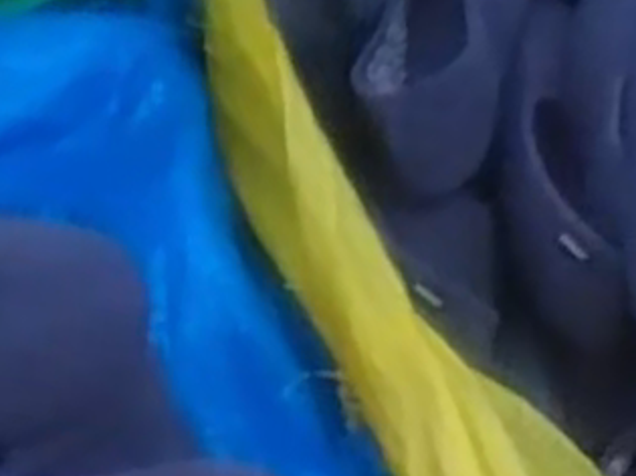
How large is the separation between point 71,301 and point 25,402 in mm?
50

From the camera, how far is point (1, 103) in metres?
0.89

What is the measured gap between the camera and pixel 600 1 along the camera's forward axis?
98.6 centimetres

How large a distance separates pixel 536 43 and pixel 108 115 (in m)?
0.29

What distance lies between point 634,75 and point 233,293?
0.30m

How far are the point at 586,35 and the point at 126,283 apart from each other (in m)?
0.45

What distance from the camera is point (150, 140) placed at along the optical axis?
943 millimetres

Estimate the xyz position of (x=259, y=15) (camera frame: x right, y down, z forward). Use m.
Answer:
(-0.038, -0.145, 0.965)

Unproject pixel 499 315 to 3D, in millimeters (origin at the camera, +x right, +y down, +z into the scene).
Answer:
(114, 49, 914)

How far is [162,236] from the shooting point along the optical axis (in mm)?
864

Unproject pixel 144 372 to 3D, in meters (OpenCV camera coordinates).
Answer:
(-0.078, 0.061, 0.665)

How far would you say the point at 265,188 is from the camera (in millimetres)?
895

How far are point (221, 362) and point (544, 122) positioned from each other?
0.919ft

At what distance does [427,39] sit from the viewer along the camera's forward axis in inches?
39.54

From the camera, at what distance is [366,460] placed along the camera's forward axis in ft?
2.64

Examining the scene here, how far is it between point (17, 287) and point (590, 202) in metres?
0.42

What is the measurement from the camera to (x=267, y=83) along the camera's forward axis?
0.92m

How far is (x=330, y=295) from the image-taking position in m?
0.82
